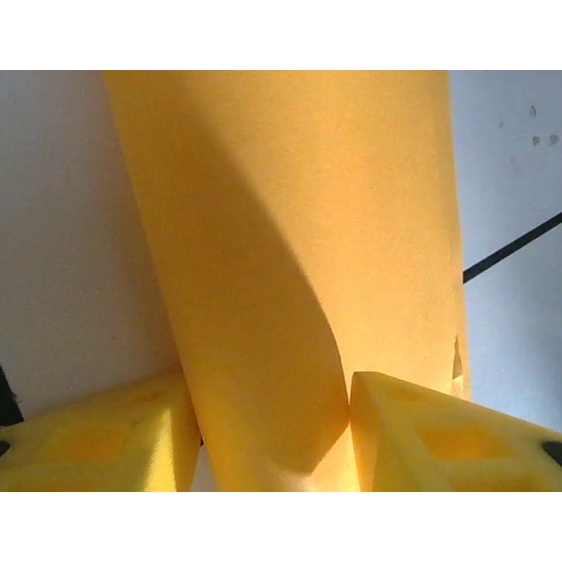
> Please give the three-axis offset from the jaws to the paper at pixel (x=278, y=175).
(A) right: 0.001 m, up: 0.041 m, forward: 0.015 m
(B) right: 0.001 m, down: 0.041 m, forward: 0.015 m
(A) right: 0.001 m, up: 0.041 m, forward: 0.015 m
